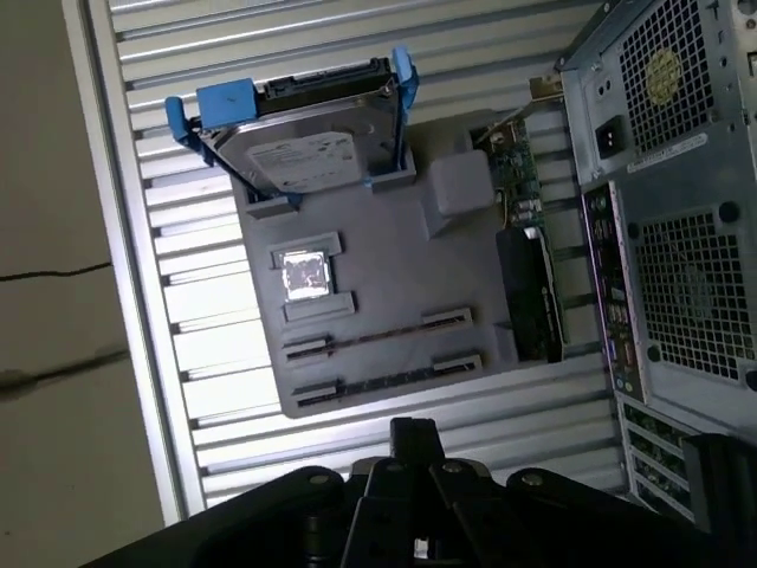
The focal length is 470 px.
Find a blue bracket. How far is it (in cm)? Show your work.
Location: (224, 101)
Endpoints: (199, 109), (255, 98)
Span in the image = sqrt((255 - 199)^2 + (109 - 98)^2) = 57 px
Physical span: about 2.6 cm
Depth = focal length * physical span / span in the image = 470 * 2.6 / 57 = 21.4 cm
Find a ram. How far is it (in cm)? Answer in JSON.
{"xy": [388, 376], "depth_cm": 37.0}
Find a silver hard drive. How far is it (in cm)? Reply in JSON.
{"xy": [302, 153], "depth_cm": 27.1}
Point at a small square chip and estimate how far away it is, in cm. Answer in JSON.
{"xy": [304, 273], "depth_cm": 35.7}
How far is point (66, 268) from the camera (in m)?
1.169
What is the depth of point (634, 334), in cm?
31.9
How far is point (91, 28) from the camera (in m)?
0.374
